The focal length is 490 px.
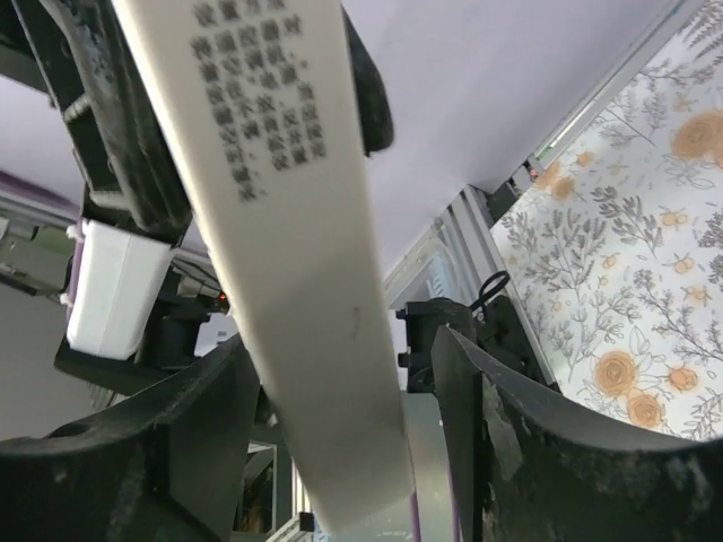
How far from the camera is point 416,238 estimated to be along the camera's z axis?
0.79m

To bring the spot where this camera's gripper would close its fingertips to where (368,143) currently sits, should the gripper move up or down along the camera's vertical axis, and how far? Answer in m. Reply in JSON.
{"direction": "up", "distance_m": 0.041}

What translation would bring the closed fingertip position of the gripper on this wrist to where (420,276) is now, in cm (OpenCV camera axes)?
(9.5, -1.2, 60.3)

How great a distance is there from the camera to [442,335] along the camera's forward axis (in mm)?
138

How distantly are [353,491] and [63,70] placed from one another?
131 millimetres

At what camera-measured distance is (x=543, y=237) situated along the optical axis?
1.825 feet

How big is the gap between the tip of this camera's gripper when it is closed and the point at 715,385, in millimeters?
340

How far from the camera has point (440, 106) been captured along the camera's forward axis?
632 mm

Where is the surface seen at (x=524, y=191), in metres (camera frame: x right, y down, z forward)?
(0.210, -0.103, 0.637)

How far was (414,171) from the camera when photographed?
698 millimetres

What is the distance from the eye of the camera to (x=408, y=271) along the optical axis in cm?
78.7

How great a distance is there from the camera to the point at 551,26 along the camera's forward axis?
57.4 centimetres

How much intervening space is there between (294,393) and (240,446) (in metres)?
0.03

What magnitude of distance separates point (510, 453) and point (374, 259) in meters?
0.04

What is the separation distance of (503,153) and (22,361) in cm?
197.6

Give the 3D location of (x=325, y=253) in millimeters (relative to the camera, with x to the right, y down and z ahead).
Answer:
(-6, -3, 86)

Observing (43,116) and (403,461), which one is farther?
(43,116)

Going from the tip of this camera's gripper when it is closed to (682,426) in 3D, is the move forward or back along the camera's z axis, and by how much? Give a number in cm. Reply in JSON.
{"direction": "forward", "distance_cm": 21.8}

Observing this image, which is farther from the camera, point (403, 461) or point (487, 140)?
point (487, 140)

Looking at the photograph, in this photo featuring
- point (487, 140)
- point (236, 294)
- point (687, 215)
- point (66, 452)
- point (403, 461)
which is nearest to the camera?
point (66, 452)

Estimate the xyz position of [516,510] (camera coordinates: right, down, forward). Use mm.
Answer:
(24, 38, 76)

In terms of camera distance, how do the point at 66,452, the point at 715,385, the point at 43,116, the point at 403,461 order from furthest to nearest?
the point at 43,116
the point at 715,385
the point at 403,461
the point at 66,452

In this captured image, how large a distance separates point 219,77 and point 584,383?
1.518 feet

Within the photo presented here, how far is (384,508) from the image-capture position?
0.13m

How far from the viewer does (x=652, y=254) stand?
434mm

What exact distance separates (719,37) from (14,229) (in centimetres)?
84.3
